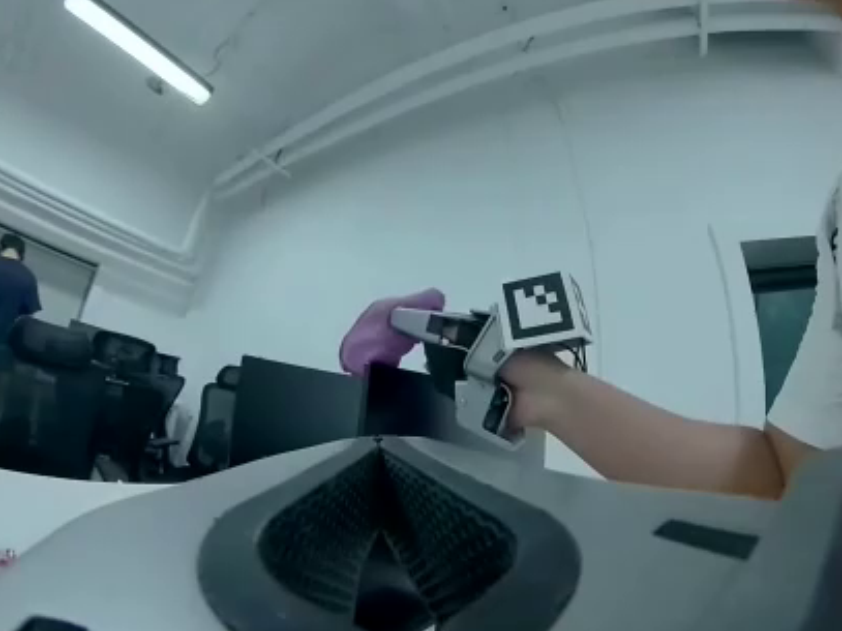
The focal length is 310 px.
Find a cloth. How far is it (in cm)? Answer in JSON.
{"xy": [375, 344], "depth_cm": 35.1}
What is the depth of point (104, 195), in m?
2.333
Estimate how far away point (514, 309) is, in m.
0.249
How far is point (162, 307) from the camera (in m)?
2.944
